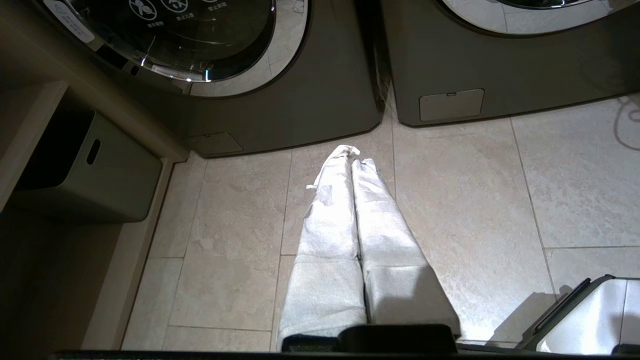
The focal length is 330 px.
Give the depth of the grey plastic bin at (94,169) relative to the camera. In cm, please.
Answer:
About 94.5 cm.
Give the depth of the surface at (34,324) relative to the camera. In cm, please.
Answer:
About 106.1 cm.
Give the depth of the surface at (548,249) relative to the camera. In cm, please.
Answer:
About 76.3 cm.
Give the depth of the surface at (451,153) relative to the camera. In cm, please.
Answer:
About 94.4 cm.
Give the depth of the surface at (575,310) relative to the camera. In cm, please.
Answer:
About 48.4 cm.
